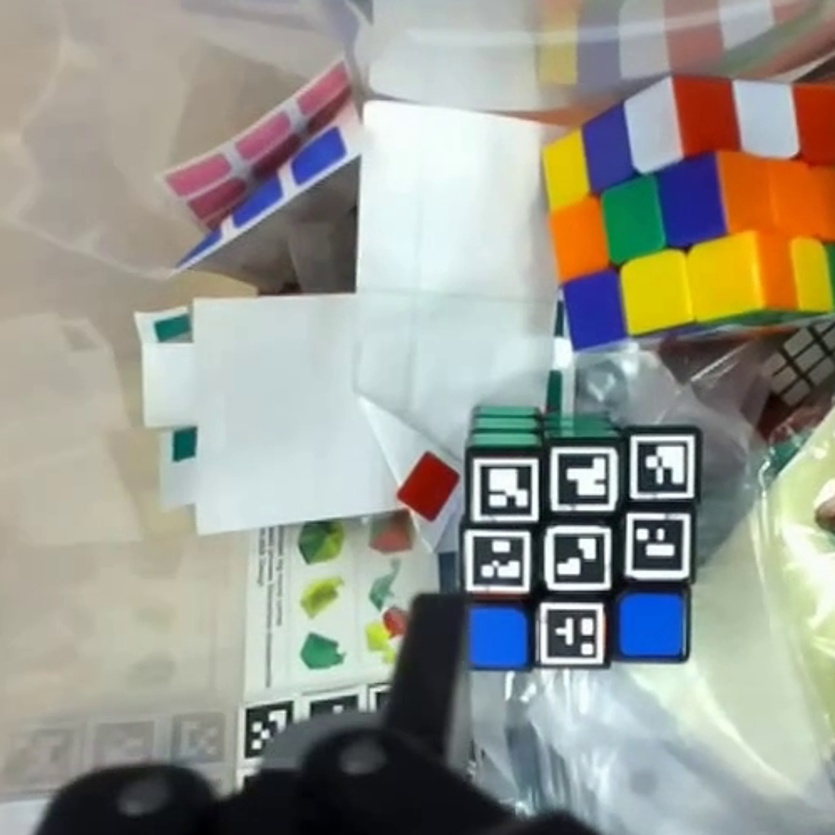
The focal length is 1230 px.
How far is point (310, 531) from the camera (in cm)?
34.5
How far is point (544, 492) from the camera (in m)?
0.282
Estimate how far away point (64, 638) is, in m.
0.248
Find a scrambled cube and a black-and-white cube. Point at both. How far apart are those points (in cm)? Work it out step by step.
Scrambled cube: pixel (696, 179), depth ≈ 28.0 cm
Black-and-white cube: pixel (660, 531), depth ≈ 28.4 cm
Difference across the image ≈ 8.1 cm
Depth difference = 28.4 - 28.0 = 0.4 cm
Straight-line distance = √(difference across the image² + depth difference²) = √(8.1² + 0.4²) = 8.1 cm
